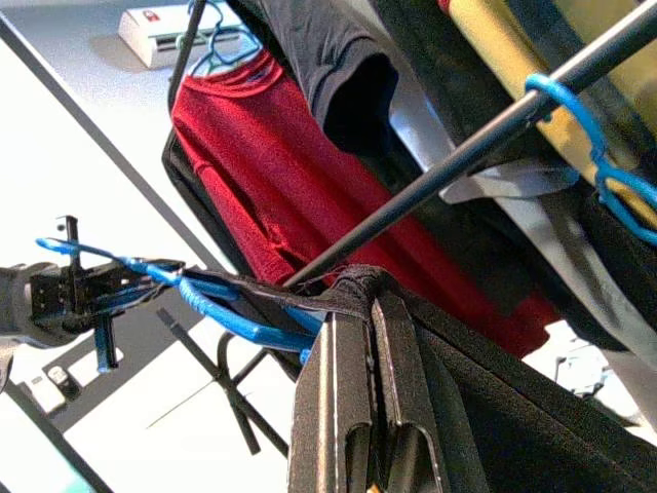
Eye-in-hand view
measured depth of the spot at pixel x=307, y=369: 3 inches.
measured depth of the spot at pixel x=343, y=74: 13 inches.
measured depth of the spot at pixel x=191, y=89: 26 inches.
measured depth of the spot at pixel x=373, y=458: 3 inches.
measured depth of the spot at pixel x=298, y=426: 3 inches.
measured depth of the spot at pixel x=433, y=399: 3 inches.
